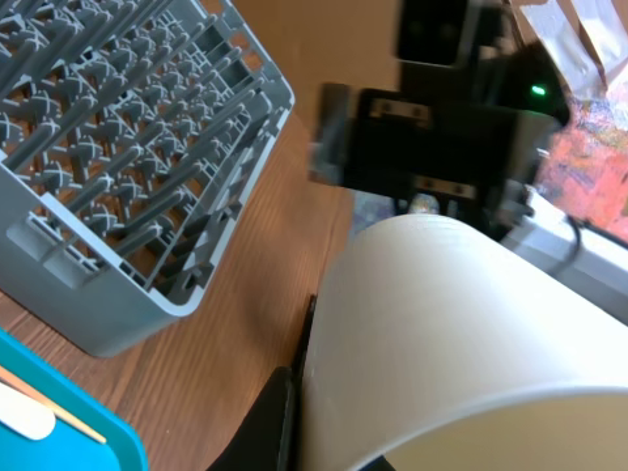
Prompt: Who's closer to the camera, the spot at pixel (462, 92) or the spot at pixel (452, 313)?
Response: The spot at pixel (452, 313).

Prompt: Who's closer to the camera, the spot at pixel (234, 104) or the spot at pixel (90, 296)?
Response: The spot at pixel (90, 296).

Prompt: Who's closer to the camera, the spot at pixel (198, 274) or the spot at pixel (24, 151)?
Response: The spot at pixel (24, 151).

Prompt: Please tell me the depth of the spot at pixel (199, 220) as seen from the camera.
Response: 18.4 inches.

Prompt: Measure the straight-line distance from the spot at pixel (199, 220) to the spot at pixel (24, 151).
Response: 7.4 inches.

